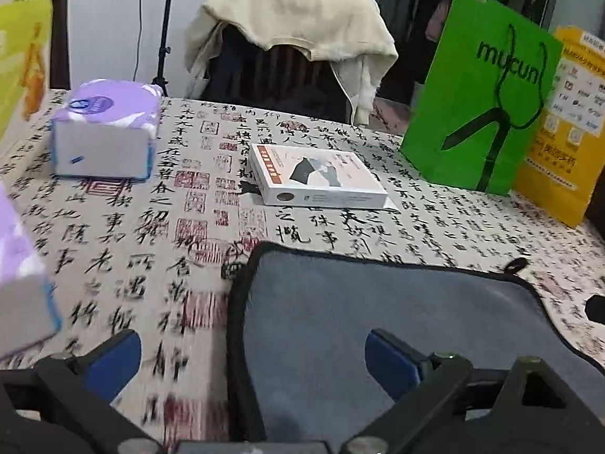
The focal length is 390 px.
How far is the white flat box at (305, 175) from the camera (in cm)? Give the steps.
Actual span ≈ 13.9 cm
Edges: (250, 173), (377, 178)
Span in pixels = √((377 - 250)² + (178 - 173)²) = 127 px
Depth = focal length × actual span / span in pixels = 390 × 13.9 / 127 = 42.7 cm
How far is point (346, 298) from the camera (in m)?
0.27
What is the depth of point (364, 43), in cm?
114.0
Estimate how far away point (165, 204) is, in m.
0.35
